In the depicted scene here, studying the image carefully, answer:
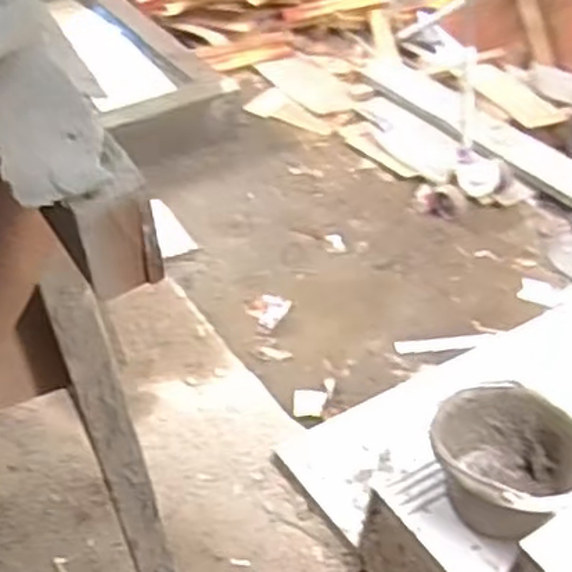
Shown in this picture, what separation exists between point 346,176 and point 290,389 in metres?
0.969

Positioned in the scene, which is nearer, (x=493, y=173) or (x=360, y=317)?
(x=360, y=317)

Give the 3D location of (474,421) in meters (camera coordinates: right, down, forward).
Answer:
(0.320, 0.235, 1.445)

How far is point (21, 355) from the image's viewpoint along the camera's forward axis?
624 mm

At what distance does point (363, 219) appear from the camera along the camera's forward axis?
109.00 inches

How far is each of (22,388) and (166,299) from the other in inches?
58.04

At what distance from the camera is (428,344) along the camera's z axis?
89.84 inches

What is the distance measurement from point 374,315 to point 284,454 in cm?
82.0

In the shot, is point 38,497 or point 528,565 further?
point 38,497

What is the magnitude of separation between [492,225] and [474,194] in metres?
0.118

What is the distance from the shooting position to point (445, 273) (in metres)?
2.593

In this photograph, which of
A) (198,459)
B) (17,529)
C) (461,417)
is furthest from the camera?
(198,459)

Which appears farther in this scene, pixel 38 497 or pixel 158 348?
pixel 158 348

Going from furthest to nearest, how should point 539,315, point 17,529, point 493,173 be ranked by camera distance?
point 493,173
point 539,315
point 17,529

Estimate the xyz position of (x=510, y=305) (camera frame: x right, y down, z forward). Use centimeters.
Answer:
(62.7, 6.1, 241.7)

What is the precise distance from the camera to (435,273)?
8.504ft

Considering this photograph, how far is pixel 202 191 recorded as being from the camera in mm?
2867

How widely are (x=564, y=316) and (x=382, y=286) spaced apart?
545mm

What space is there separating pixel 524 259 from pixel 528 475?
1.375m

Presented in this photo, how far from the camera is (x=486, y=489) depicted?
4.043ft

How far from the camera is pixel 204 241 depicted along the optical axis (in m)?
2.703

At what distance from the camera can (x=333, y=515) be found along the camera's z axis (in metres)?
1.612

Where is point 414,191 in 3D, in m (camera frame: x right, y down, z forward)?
(0.417, -0.300, 2.820)
